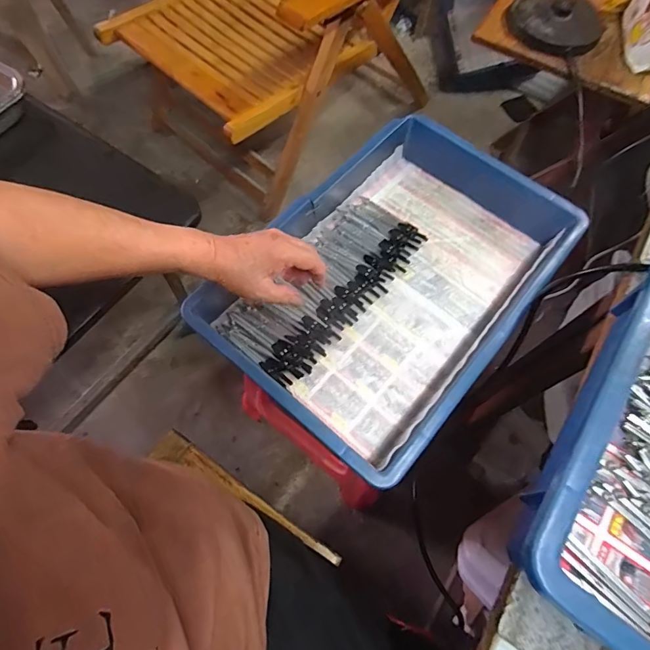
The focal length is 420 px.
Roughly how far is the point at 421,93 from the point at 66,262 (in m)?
1.121

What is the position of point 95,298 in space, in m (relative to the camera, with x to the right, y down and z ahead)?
(-0.264, -0.031, 0.483)

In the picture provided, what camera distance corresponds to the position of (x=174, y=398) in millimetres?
968

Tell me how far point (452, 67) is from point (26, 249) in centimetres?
150.1

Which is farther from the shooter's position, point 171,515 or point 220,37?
point 220,37

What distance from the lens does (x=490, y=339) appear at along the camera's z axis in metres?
0.460

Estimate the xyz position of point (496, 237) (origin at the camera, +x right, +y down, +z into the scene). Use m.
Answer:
(0.239, -0.122, 0.586)

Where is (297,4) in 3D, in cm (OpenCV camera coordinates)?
(-4.5, -53.1, 69.8)

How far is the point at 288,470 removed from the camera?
2.934 ft

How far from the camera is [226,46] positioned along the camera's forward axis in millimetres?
1009

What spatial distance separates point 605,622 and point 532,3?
2.653ft

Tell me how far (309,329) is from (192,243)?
181mm

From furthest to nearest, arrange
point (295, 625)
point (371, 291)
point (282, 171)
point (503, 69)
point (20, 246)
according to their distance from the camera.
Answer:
point (503, 69)
point (282, 171)
point (371, 291)
point (295, 625)
point (20, 246)

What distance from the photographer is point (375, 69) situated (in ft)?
4.242

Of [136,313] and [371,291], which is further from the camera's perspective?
[136,313]

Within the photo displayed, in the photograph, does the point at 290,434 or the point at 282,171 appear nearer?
the point at 290,434

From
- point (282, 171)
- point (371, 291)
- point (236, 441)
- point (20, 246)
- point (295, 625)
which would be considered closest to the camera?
point (20, 246)

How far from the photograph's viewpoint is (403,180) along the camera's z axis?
628mm

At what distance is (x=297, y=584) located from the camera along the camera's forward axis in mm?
370

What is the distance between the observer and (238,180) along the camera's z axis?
1.176 meters

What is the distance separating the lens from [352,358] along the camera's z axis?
0.510m

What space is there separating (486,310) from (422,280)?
90mm

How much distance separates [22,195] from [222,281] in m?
0.159
